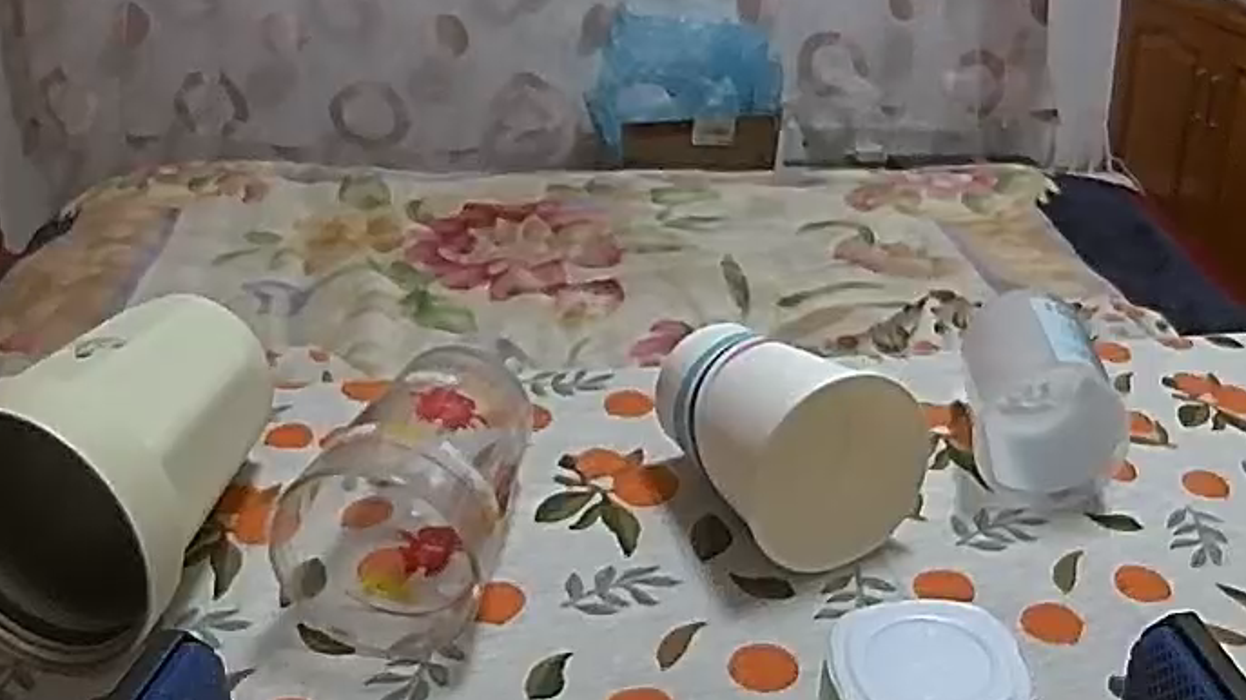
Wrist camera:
<question>Suppose the cream tumbler is to be moved into the paper cup's column of the photo. Is the needed shift toward the left?</question>
<answer>no</answer>
<question>If the paper cup should be pushed toward the cream tumbler, do the fingers go on its right or left side in the camera image?</question>
<answer>right</answer>
